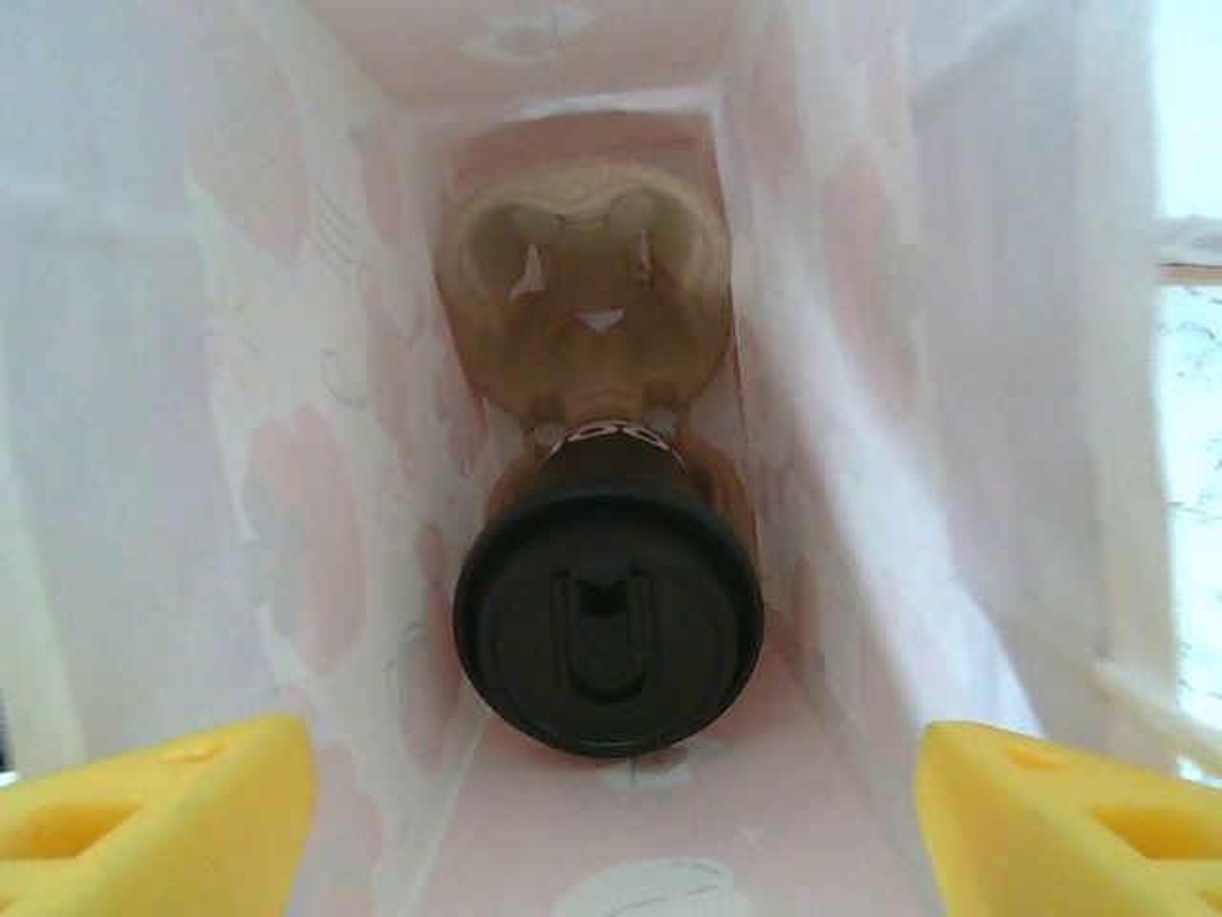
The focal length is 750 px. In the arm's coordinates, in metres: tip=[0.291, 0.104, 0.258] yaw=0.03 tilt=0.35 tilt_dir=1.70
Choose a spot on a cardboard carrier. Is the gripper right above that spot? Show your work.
Cardboard carrier: pixel (583, 258)
Going straight down, the gripper lands at: (631, 569)
Error right in the picture: about -0.023 m
Error up in the picture: about 0.104 m
Picture right, in the arm's axes = (cos(yaw), sin(yaw)) = (cos(0.03), sin(0.03)) = (1.000, 0.030)
Picture up, in the arm's axes = (-sin(yaw), cos(yaw)) = (-0.030, 1.000)
Move = error right * picture right + error up * picture up = -0.023 * (1.000, 0.030) + 0.104 * (-0.030, 1.000) = (-0.026, 0.103) m
Target = tip + move = (0.291, 0.104) + (-0.026, 0.103) = (0.265, 0.207) m
Length of the move = sqrt((-0.026)^2 + 0.103^2) = 0.106 m
Lined up (within 0.02 m)? 0.106 >= 0.02, so no
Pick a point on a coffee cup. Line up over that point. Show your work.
Coffee cup: pixel (608, 619)
Going straight down, the gripper lands at: (631, 569)
Error right in the picture: about -0.006 m
Error up in the picture: about -0.016 m
Picture right, in the arm's axes = (cos(yaw), sin(yaw)) = (cos(0.03), sin(0.03)) = (1.000, 0.030)
Picture up, in the arm's axes = (-sin(yaw), cos(yaw)) = (-0.030, 1.000)
Move = error right * picture right + error up * picture up = -0.006 * (1.000, 0.030) + (-0.016) * (-0.030, 1.000) = (-0.006, -0.016) m
Target = tip + move = (0.291, 0.104) + (-0.006, -0.016) = (0.285, 0.088) m
Length of the move = sqrt((-0.006)^2 + (-0.016)^2) = 0.017 m
Lined up before moving (within 0.02 m)? 0.017 < 0.02, so yes
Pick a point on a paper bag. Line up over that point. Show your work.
Paper bag: pixel (182, 383)
Going straight down, the gripper lands at: (631, 569)
Error right in the picture: about -0.067 m
Error up in the picture: about 0.047 m
Picture right, in the arm's axes = (cos(yaw), sin(yaw)) = (cos(0.03), sin(0.03)) = (1.000, 0.030)
Picture up, in the arm's axes = (-sin(yaw), cos(yaw)) = (-0.030, 1.000)
Move = error right * picture right + error up * picture up = -0.067 * (1.000, 0.030) + 0.047 * (-0.030, 1.000) = (-0.068, 0.045) m
Target = tip + move = (0.291, 0.104) + (-0.068, 0.045) = (0.223, 0.149) m
Length of the move = sqrt((-0.068)^2 + 0.045^2) = 0.082 m
Lined up before moving (within 0.02 m)? 0.082 >= 0.02, so no
